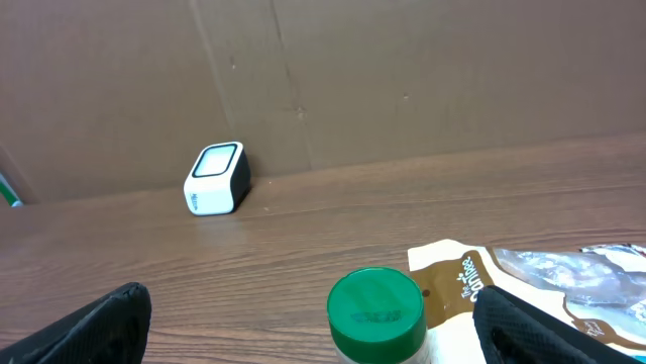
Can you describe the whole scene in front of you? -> I see a brown wooden surface with a plain brownish panel behind it. A small white and black device sits towards the back, and a container with a green lid stands near the front between my two dark gripper fingers. To the right lies an opened-out wrapper in white, brown and clear plastic, partly hidden by one finger.
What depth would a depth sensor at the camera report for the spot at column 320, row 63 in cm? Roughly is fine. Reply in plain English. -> In this image, the depth of the spot at column 320, row 63 is roughly 56 cm.
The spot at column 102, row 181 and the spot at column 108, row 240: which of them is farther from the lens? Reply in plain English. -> In terms of distance to the camera, between the spot at column 102, row 181 and the spot at column 108, row 240 the larger belongs to the spot at column 102, row 181.
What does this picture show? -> It shows a green-lidded container, a small white and black device and a crumpled wrapper on a wooden surface, with two dark gripper fingers at the lower edges.
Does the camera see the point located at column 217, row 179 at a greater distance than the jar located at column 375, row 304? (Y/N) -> Y
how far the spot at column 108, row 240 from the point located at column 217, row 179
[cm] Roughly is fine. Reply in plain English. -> A straight line from the spot at column 108, row 240 to the point located at column 217, row 179 would be 22 cm long.
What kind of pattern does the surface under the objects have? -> It has a streaky wood grain.
